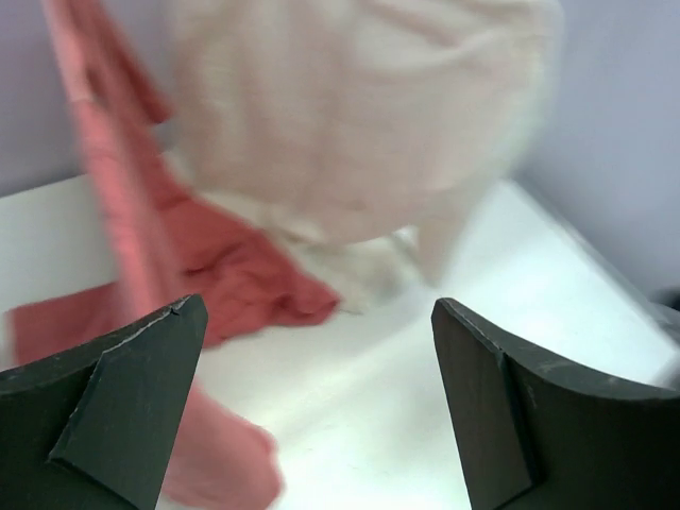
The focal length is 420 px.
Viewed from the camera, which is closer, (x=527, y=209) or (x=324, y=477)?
(x=324, y=477)

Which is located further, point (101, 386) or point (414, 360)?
point (414, 360)

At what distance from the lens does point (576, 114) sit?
722 mm

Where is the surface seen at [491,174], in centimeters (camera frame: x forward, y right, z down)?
(37.6, 14.4, -7.6)

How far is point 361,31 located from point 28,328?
1.619 feet

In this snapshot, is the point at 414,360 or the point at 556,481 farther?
the point at 414,360

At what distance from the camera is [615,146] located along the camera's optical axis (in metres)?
0.690

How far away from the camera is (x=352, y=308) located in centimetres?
57.5

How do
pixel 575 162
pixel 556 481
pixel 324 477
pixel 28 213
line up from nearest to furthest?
pixel 556 481
pixel 324 477
pixel 28 213
pixel 575 162

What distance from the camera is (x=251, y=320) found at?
0.538m

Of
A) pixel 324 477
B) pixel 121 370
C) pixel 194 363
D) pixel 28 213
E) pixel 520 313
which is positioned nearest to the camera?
pixel 121 370

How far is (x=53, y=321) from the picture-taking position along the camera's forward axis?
49.7 centimetres

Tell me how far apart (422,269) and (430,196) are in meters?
0.130

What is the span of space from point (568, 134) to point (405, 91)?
513mm

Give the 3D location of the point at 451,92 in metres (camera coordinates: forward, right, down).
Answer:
(0.358, 0.103, -0.143)

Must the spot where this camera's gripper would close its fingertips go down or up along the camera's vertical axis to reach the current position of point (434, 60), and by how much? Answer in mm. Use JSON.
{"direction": "up", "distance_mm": 184}

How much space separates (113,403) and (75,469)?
1.5 cm

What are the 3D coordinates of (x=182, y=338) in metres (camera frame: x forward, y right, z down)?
(0.131, -0.047, 0.025)

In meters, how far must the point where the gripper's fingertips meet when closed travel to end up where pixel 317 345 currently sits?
0.412

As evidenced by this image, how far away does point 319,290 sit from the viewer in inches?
22.32

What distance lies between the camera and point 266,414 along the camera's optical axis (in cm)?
49.2

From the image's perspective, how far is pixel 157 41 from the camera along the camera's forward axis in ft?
1.780

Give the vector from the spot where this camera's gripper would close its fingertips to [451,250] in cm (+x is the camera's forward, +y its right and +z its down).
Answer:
(31.3, 13.7, -2.6)

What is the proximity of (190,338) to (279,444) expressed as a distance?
1.274 ft

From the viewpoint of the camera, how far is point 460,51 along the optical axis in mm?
332

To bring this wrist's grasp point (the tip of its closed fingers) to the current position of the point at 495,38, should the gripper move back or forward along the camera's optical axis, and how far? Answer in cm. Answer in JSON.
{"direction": "forward", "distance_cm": 16.2}

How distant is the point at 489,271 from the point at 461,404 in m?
0.596
